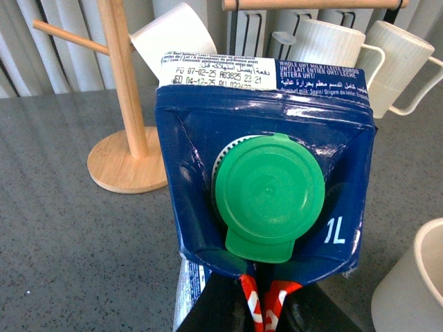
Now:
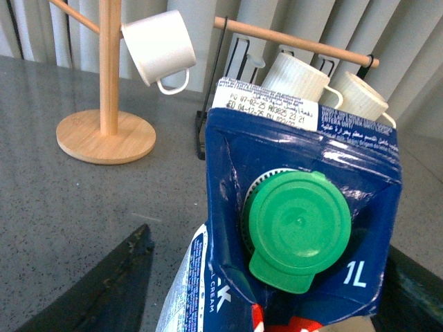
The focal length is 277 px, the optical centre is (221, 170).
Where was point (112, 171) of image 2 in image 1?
[160, 196]
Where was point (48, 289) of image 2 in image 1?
out of view
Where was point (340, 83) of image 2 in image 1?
[377, 36]
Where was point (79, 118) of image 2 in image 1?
[105, 147]
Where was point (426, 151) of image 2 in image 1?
out of view
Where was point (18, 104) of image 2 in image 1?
[36, 149]
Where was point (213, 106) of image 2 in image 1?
moved
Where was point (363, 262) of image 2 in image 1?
on the gripper
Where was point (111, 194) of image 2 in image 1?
[170, 222]
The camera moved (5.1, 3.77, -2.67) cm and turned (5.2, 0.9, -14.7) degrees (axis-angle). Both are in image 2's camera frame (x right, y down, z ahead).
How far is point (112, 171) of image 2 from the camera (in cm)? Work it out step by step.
Same point in image 1: (160, 196)
Lens distortion: small
Corrected for the turn = (160, 196) rotated by (-5.2, -0.9, 14.7) degrees = (147, 204)
Parallax in x = 147 − 112 = 35 px
Pixels from centre = 147 − 221 = -74 px
Depth = (focal length × move right − pixels from centre × move ahead) ÷ parallax = (277 × 5.1 − (-74) × (-2.67)) ÷ 35 = (1412.7 − 197.58) ÷ 35 = 1215.12 ÷ 35 = 34.7 cm
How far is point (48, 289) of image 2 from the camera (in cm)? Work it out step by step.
Same point in image 1: out of view, so can't triangulate
Depth ≈ 21.4 cm
